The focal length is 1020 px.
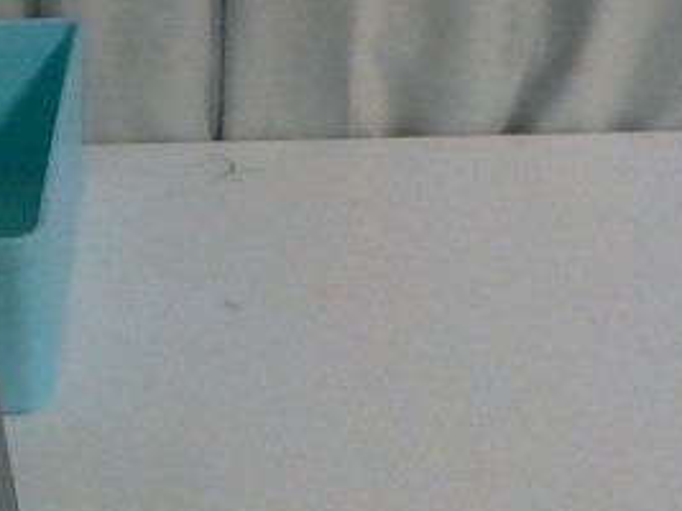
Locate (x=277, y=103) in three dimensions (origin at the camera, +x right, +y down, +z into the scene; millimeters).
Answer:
(-43, -101, 675)

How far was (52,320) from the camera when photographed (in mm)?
449

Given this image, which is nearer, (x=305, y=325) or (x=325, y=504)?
(x=325, y=504)

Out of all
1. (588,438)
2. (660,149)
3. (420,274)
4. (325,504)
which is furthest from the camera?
(660,149)

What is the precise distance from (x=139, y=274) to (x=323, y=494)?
177mm

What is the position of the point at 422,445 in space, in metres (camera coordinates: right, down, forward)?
(0.035, 0.084, 0.472)

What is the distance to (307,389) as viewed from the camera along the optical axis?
495 millimetres

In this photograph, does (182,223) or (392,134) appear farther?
(392,134)

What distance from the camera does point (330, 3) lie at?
2.055 ft

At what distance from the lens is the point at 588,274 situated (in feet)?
1.932

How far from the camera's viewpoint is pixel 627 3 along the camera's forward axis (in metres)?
0.666

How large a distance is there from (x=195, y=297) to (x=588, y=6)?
319mm

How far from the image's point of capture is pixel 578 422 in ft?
1.615

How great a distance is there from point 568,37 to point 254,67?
0.206m

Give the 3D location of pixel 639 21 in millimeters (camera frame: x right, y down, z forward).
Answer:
(189, -151, 677)

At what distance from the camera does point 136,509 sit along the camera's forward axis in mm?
427

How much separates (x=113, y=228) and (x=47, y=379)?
150 mm

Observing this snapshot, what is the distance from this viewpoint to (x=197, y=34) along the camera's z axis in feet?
2.084

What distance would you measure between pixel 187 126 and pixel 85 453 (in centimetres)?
29.0

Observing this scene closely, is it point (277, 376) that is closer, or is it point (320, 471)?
point (320, 471)

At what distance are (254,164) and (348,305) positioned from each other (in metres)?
0.152

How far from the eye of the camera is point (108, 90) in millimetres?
648

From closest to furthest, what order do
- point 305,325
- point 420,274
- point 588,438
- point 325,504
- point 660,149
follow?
point 325,504 < point 588,438 < point 305,325 < point 420,274 < point 660,149
